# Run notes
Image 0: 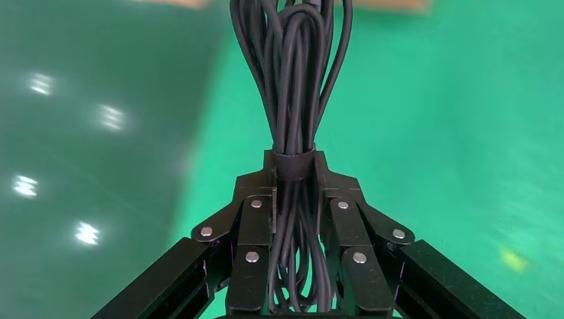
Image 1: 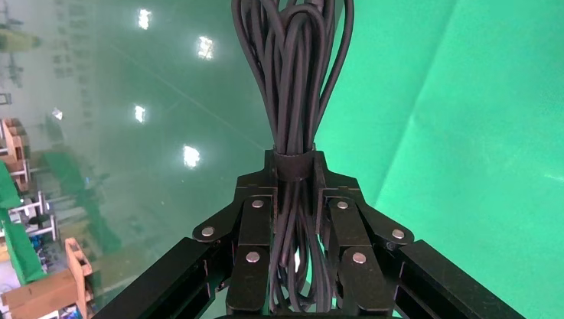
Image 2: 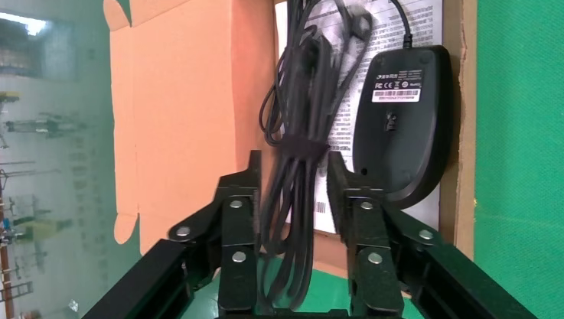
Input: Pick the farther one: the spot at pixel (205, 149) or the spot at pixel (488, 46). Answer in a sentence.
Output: My answer is the spot at pixel (205, 149).
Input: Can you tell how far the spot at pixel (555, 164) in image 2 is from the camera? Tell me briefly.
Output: 6.9 inches, roughly.
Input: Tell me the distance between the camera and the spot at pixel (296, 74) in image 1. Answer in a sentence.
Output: The depth is 5.3 inches.
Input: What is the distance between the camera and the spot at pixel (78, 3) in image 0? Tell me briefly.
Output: Somewhere near 18.5 inches.
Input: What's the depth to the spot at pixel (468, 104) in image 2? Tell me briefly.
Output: Approximately 7.6 inches.
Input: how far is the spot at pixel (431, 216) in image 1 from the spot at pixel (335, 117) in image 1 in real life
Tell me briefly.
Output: ~6.0 inches
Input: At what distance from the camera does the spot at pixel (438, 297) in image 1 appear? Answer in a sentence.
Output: That's 3.5 inches.
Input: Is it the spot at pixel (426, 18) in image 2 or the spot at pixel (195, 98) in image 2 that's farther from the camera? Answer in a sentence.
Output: The spot at pixel (195, 98) in image 2 is the more distant one.
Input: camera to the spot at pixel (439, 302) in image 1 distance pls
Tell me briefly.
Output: Maybe 3.5 inches.
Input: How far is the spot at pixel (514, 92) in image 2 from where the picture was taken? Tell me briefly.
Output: 7.2 inches or so.
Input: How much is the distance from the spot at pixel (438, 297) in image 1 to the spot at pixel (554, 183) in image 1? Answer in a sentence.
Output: My estimate is 10.3 inches.
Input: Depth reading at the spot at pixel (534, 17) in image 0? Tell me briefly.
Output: 9.7 inches from the camera.
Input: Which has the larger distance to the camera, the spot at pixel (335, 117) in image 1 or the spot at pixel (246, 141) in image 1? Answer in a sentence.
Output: The spot at pixel (246, 141) in image 1 is more distant.
